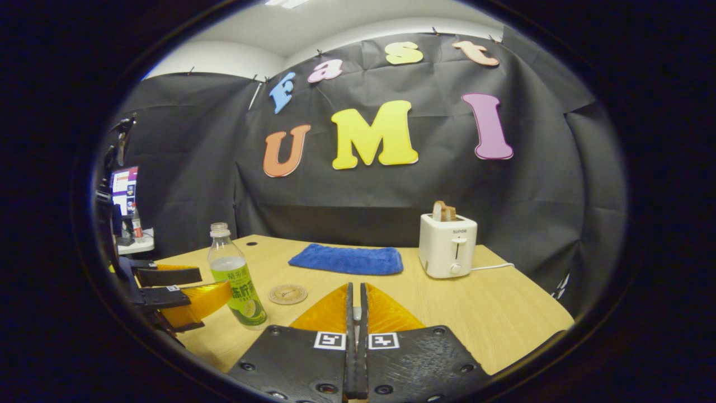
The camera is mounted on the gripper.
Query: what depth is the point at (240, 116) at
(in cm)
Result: About 92.5 centimeters.
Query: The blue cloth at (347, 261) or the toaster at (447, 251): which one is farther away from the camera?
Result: The blue cloth.
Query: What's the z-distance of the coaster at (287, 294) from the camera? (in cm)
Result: About 33.1 centimeters.
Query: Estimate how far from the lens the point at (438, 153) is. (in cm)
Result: About 55.7 centimeters.
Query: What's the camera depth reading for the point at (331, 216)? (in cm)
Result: About 72.9 centimeters.
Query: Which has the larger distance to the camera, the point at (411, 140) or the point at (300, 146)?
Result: The point at (300, 146).
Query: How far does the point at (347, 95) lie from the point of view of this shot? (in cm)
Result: About 68.8 centimeters.
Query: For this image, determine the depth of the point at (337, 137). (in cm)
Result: About 72.0 centimeters.
